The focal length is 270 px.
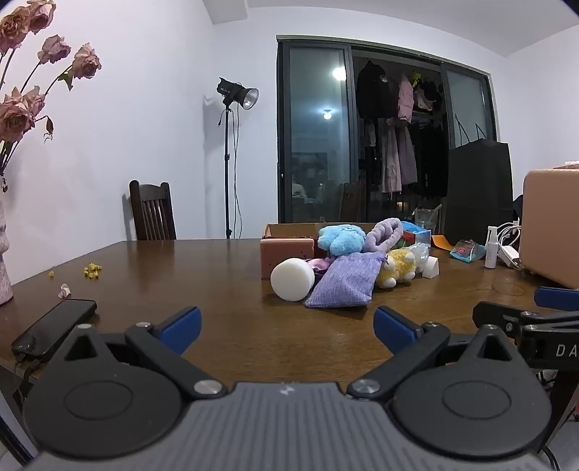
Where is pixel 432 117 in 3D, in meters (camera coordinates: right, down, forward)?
(1.974, -1.712, 3.041)

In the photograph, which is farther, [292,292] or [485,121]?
[485,121]

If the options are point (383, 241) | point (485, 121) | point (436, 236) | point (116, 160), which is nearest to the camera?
point (383, 241)

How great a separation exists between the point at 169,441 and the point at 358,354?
24.2 cm

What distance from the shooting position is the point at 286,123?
2097 millimetres

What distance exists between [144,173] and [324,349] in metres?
1.17

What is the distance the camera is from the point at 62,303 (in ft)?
0.98

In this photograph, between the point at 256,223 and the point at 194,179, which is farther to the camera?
the point at 256,223

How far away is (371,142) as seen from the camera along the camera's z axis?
10.503 ft

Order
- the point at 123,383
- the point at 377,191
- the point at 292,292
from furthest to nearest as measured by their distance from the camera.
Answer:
the point at 377,191, the point at 292,292, the point at 123,383

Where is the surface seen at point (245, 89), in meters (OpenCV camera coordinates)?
(-0.312, -1.103, 1.722)

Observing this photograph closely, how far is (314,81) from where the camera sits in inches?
81.57

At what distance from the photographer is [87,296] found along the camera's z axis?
1.213ft

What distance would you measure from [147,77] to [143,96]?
0.347ft

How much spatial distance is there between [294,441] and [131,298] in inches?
16.88

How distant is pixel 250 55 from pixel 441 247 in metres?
2.16

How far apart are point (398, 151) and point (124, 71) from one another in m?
3.19

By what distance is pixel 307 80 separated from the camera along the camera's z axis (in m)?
2.07

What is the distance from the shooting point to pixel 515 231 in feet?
1.75

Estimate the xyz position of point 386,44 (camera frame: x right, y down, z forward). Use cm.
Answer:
(91.4, -184.6, 190.7)

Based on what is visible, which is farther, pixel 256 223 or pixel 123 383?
pixel 256 223

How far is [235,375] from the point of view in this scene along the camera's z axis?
0.722 ft

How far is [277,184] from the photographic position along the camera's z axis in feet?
6.92
